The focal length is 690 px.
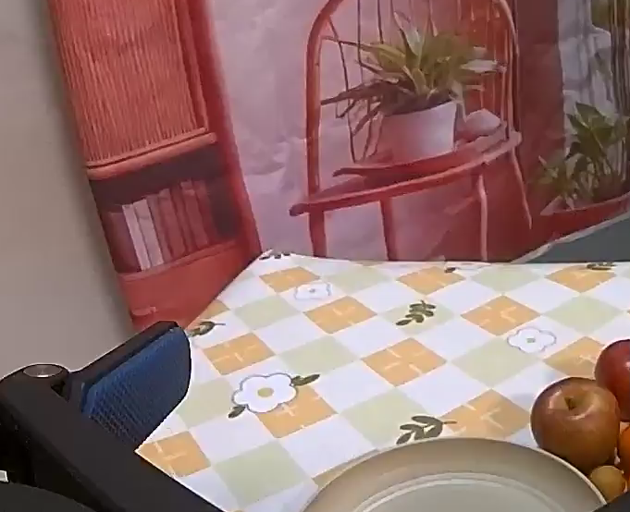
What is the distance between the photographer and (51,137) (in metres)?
1.200

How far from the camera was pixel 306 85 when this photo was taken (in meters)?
1.056

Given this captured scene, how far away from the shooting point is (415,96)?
1.147 m

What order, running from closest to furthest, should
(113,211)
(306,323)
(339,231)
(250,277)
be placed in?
1. (306,323)
2. (250,277)
3. (113,211)
4. (339,231)

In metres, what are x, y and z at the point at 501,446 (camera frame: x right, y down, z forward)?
(0.130, 0.140, 0.475)

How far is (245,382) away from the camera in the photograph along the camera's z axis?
0.648m

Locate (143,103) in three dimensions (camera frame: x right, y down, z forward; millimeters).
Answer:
(-247, -211, 950)

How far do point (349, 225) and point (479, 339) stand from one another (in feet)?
1.822

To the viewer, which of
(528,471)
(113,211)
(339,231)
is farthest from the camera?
(339,231)

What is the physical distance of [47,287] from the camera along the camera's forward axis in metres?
1.292

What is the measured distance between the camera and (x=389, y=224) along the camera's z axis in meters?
1.213

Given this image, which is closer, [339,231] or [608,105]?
[339,231]

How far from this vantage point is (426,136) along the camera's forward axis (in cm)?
118.1

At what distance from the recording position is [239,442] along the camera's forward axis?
57.1cm

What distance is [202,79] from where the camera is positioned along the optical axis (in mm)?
976

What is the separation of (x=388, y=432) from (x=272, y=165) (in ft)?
1.993

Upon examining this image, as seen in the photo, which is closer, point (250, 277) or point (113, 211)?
point (250, 277)

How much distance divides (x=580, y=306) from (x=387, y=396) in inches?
8.92

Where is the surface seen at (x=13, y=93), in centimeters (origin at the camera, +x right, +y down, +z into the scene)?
(-55.4, -27.5, 115.1)

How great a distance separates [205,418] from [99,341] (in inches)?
32.65

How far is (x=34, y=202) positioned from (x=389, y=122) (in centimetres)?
67.2

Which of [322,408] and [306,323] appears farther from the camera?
[306,323]

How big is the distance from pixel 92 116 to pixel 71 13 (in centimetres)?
14.7
